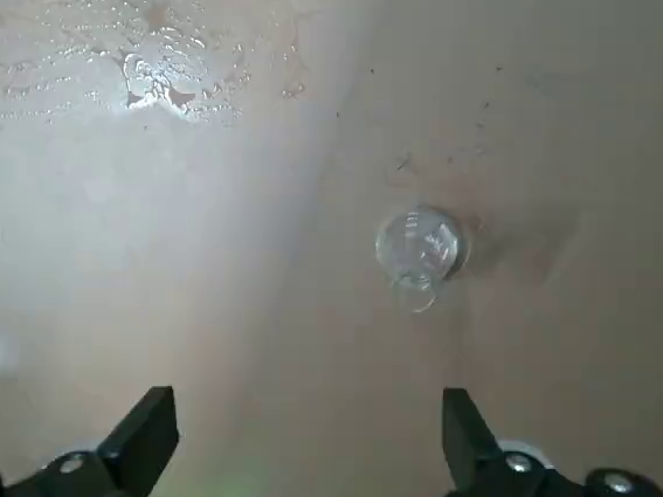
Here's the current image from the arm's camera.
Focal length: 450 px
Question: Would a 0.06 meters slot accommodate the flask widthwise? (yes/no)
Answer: No

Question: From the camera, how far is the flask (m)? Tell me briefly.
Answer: In this image, the depth of the flask is roughly 0.487 meters.

